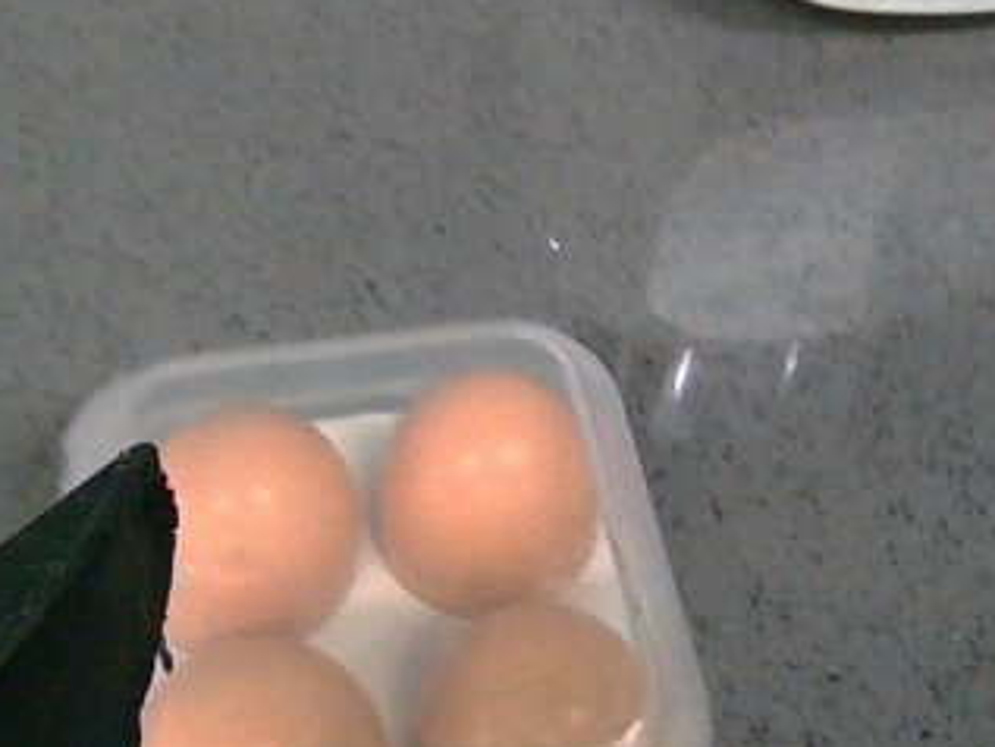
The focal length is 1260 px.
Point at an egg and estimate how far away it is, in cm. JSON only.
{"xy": [484, 494], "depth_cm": 20.7}
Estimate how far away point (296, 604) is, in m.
0.195
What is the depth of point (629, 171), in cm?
35.2
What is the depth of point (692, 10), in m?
0.410
